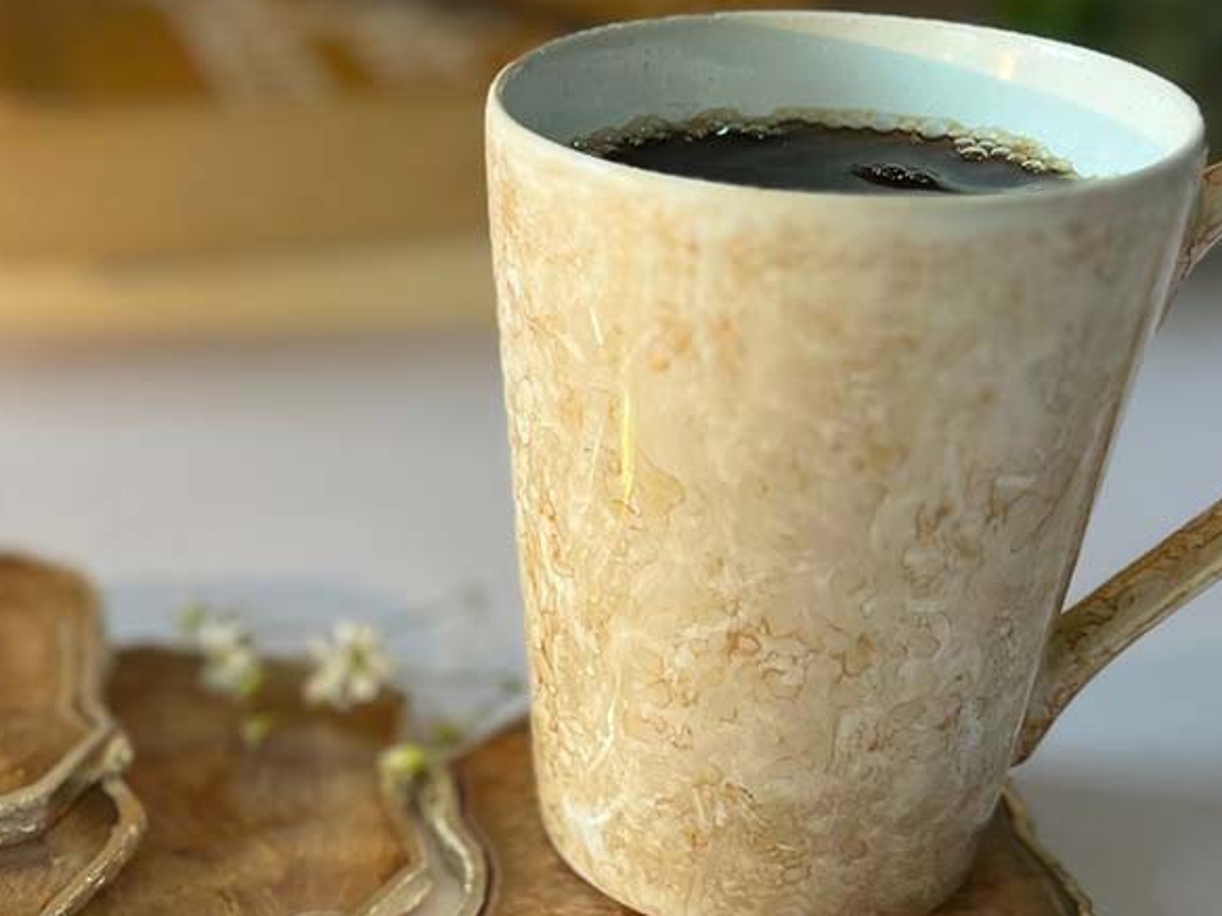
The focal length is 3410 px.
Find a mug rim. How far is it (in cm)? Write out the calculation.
Position in the image: (889, 36)
Edge pixels: (495, 76), (1202, 122)
Size in the image = √((1202 − 495)² + (122 − 76)²) = 708 px
True size ≈ 9.4 cm
Depth = focal length × true size / size in the image = 3410 × 9.4 / 708 = 45.3 cm
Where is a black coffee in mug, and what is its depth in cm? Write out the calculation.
Position in the image: (820, 154)
Edge pixels: (579, 141), (1074, 172)
Size in the image = √((1074 − 579)² + (172 − 141)²) = 496 px
True size ≈ 6.6 cm
Depth = focal length × true size / size in the image = 3410 × 6.6 / 496 = 45.4 cm
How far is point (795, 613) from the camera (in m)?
0.428
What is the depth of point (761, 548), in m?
0.424
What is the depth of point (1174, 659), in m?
0.549
